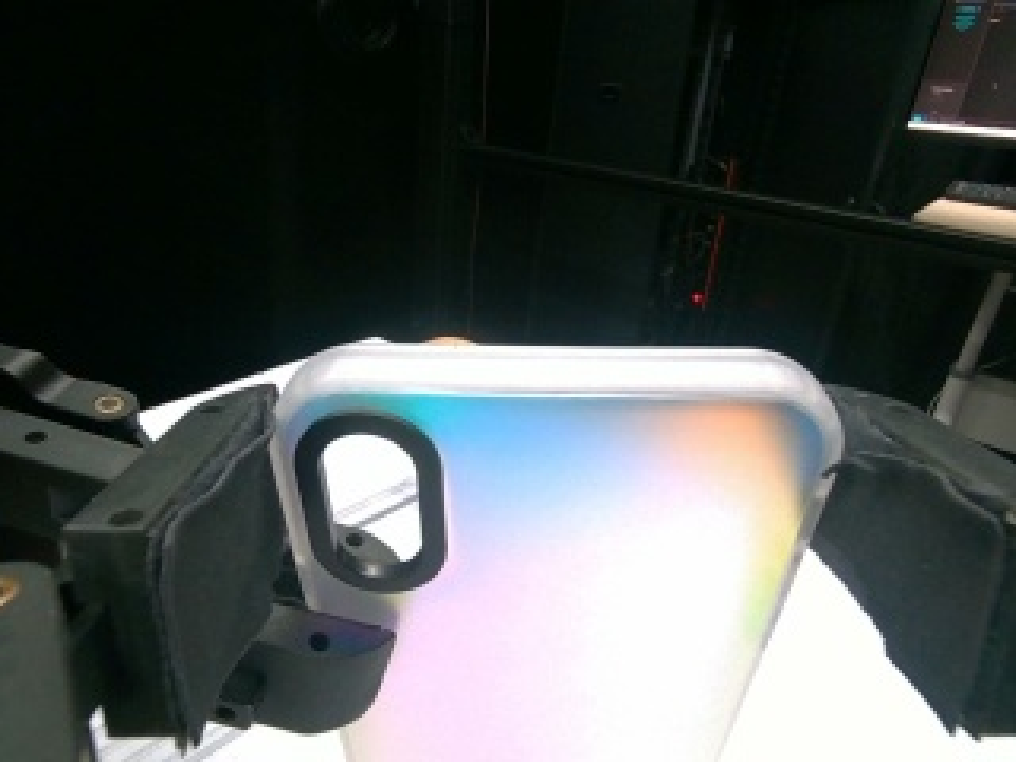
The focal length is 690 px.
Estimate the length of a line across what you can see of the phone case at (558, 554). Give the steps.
Physical size ~ 6.7 cm
Edge pixels: (296, 554), (801, 554)
Size in pixels = 801 - 296 = 505 px
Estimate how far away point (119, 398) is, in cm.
13.9
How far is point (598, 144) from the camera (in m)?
1.679
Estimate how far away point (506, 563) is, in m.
0.091
